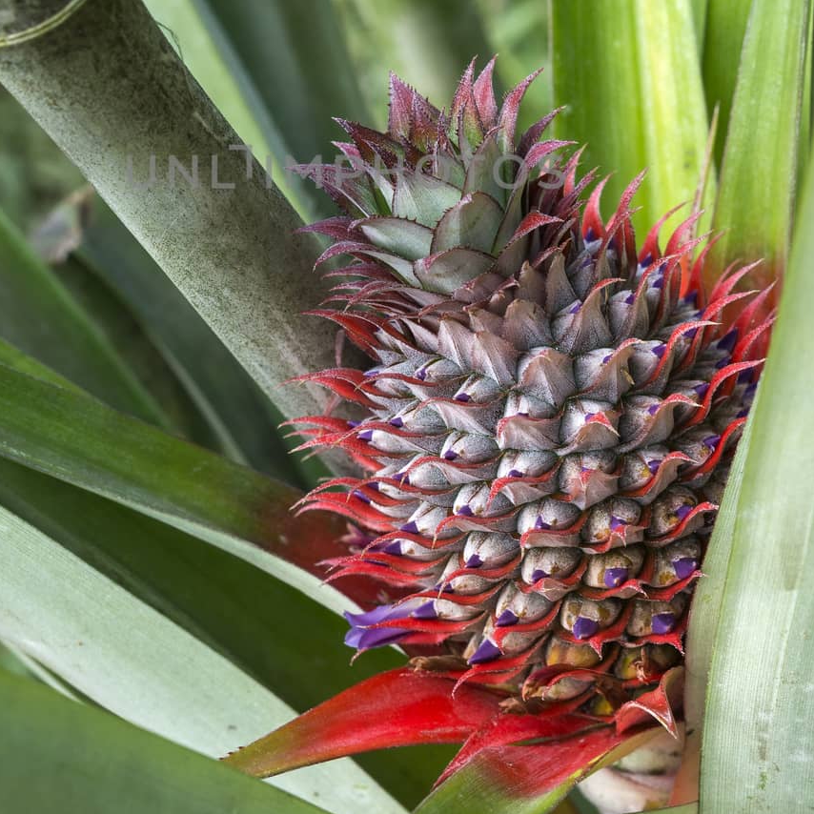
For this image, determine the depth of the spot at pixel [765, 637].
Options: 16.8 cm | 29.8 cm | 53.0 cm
29.8 cm
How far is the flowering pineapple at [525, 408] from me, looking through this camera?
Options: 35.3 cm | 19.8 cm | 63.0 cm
35.3 cm
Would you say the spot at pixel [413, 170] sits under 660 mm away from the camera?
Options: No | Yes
Yes
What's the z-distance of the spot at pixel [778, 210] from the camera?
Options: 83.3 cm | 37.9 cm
37.9 cm
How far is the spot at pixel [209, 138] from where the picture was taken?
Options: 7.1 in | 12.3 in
12.3 in
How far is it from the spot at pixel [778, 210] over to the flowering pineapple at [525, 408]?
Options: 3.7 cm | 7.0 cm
7.0 cm
